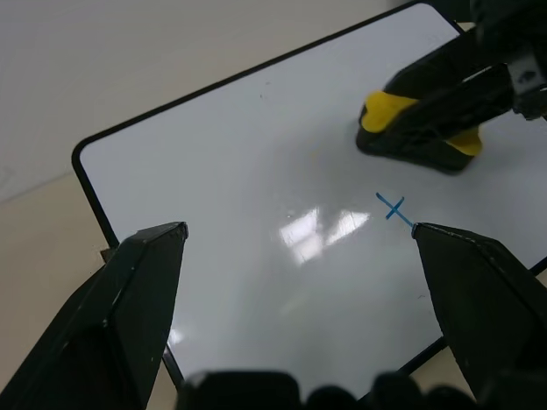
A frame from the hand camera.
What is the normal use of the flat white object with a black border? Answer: Writing and drawing with erasable markers
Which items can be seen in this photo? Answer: The photo shows a black-edged whiteboard with a blue mark, a black and yellow eraser, and dark gripper parts.
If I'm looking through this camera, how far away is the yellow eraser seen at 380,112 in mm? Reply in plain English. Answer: The range from the camera to the yellow eraser seen at 380,112 is 195mm.
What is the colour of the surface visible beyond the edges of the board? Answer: Beige or cream
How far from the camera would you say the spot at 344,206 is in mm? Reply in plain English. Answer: The spot at 344,206 sits 204mm from the camera.
